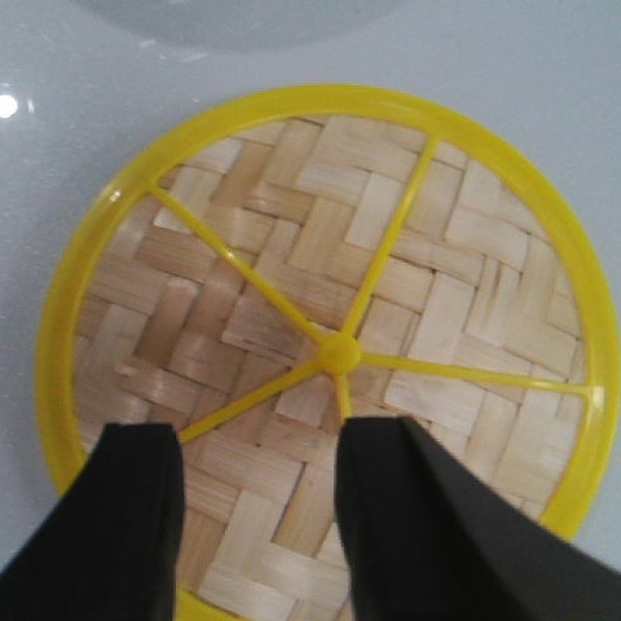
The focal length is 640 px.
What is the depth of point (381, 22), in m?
0.284
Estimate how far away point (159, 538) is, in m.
0.083
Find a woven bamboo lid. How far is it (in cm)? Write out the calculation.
Location: (321, 259)
Edge pixels: (48, 452), (587, 247)
Size in the image = √((587 − 48)² + (452 − 247)²) = 577 px
Real size ≈ 21.9 cm
Distance = focal length × real size ÷ size in the image = 640 × 21.9 ÷ 577 = 24.3 cm
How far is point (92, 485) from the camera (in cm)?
9.2
